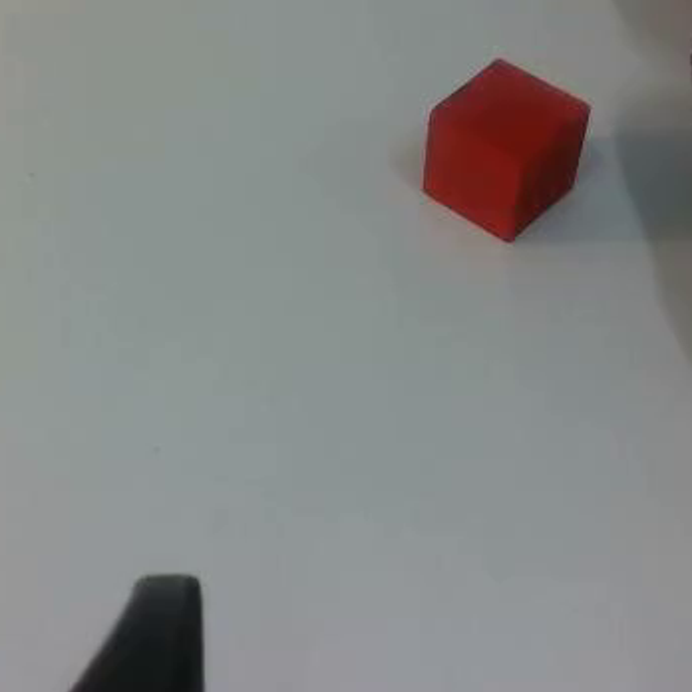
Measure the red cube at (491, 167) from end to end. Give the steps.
Real size ≈ 6.7 cm
Edge pixels: (466, 217), (538, 78)
Apparent size = √((538 − 466)² + (217 − 78)²) = 157 px
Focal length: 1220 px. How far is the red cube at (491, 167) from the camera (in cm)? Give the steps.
Depth = focal length × real size / apparent size = 1220 × 6.7 / 157 = 52.1 cm
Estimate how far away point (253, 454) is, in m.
0.476
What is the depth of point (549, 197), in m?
0.546
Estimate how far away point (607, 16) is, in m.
0.642
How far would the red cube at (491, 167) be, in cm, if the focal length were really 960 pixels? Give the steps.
Depth = focal length × real size / apparent size = 960 × 6.7 / 157 = 41.0 cm
